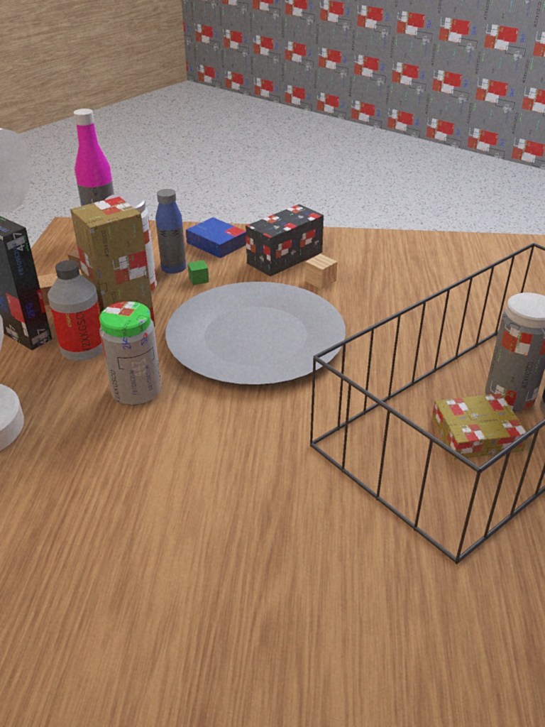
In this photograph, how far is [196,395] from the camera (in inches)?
36.46

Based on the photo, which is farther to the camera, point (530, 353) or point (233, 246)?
point (233, 246)

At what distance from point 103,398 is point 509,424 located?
51.3 centimetres

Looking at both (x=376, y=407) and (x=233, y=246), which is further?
(x=233, y=246)

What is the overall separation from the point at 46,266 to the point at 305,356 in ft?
1.68

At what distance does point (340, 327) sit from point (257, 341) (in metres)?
0.12

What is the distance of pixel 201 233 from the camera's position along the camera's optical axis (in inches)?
48.69

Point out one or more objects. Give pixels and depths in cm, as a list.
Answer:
- block (321,271): 111.9 cm
- bottle (75,313): 94.0 cm

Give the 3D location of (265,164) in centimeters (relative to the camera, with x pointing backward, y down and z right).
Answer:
(-334.6, -95.0, -3.6)

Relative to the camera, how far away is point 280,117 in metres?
3.89

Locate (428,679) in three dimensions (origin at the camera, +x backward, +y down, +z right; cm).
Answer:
(-61.6, 27.7, 13.7)

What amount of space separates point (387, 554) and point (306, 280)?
1.806 ft

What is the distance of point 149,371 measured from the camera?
0.88 meters

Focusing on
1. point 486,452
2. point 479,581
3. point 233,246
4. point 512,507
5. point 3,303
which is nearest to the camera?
point 479,581

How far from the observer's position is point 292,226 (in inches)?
45.56

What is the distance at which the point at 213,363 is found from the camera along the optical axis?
3.165 ft

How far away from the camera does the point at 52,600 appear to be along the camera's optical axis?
680 mm

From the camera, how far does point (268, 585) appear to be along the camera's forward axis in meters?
0.69
